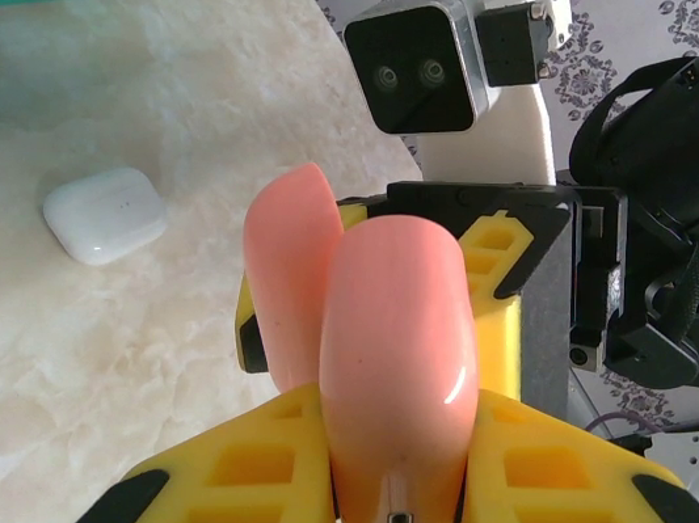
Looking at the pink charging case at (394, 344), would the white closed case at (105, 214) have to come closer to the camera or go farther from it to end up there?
closer
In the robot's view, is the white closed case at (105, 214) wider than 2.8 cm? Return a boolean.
true
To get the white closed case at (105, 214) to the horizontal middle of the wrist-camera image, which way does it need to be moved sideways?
right
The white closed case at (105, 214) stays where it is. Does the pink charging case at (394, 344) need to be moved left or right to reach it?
left
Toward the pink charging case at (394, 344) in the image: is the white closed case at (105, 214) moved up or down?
down
